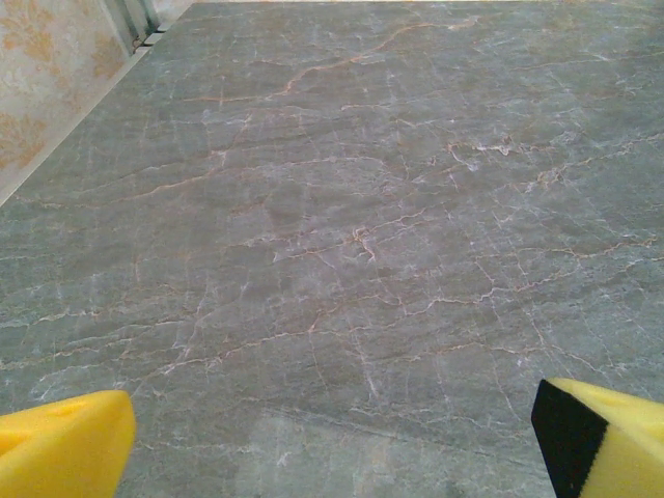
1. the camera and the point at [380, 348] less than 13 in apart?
Yes.
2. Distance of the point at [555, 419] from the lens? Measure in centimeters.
8.3 cm.
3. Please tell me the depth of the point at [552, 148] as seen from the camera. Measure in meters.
0.240 m.
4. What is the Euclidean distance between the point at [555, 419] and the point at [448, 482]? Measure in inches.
2.8 in.
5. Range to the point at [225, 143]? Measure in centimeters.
26.9 cm.
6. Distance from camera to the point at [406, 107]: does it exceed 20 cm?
Yes.
